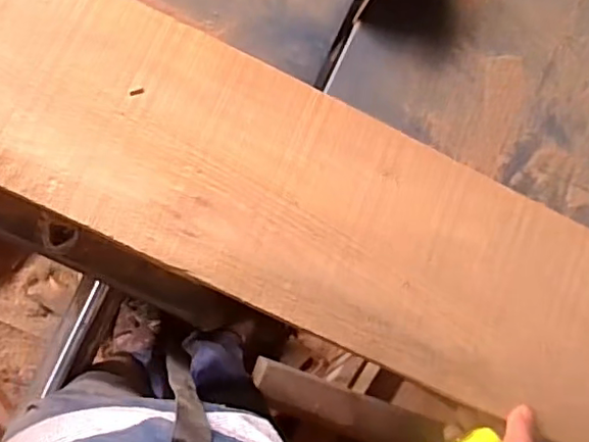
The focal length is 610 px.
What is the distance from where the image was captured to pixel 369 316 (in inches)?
24.54

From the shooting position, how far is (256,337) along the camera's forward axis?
1.321 m

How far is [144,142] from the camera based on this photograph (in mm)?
578

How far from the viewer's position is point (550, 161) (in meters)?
0.745

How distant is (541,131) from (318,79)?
269mm

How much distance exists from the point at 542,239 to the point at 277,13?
37.8 cm

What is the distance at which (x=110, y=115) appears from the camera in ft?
1.875

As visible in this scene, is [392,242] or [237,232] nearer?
[237,232]

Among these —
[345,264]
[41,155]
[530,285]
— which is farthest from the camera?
[530,285]

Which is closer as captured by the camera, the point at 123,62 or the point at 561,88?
the point at 123,62

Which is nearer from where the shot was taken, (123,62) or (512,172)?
(123,62)

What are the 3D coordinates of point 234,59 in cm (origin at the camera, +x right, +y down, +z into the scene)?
(-6.3, -16.4, 61.8)

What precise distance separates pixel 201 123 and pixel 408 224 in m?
0.244

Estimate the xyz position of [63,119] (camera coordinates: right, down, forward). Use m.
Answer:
(-0.219, -0.096, 0.554)

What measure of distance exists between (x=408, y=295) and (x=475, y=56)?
0.290 m

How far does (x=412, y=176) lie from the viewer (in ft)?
2.191

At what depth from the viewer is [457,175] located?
0.684 m

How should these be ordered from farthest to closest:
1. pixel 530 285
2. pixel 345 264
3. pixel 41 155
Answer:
pixel 530 285, pixel 345 264, pixel 41 155

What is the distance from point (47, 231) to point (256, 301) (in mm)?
217

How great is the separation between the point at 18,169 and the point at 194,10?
0.256m

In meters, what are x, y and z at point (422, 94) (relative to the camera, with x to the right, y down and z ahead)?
(0.140, -0.142, 0.706)

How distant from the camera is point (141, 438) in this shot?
420 millimetres

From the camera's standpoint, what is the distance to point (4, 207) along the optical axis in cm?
57.3
